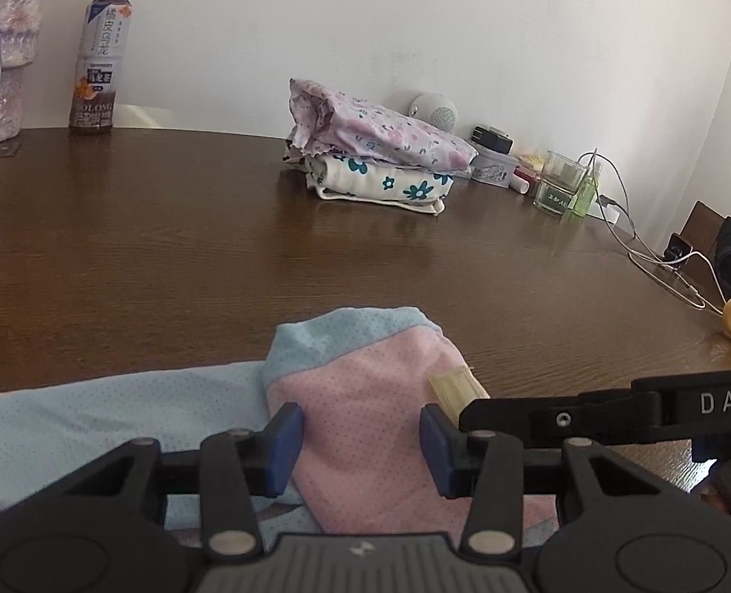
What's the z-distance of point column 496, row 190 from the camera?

75.7 centimeters

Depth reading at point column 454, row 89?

74.1 centimeters

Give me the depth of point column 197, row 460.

8.8 centimeters

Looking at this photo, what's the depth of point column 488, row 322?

31.7 centimeters

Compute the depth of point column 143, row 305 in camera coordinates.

22.1 centimeters

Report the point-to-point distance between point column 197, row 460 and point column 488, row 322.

26.3 centimeters

